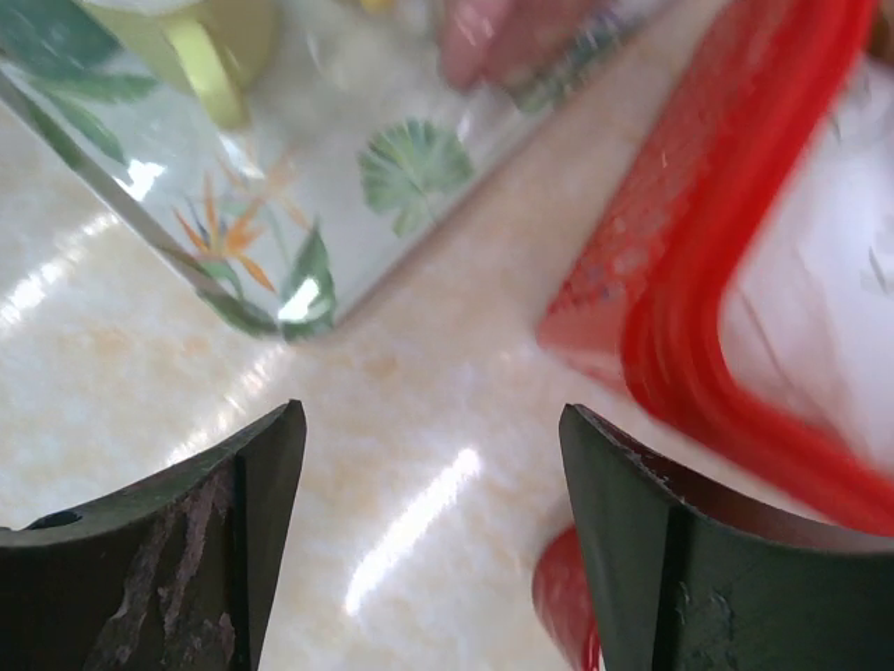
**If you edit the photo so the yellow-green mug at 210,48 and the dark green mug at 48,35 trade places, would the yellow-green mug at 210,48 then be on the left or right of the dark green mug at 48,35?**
left

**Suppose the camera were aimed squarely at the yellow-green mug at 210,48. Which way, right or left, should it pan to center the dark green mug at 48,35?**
left

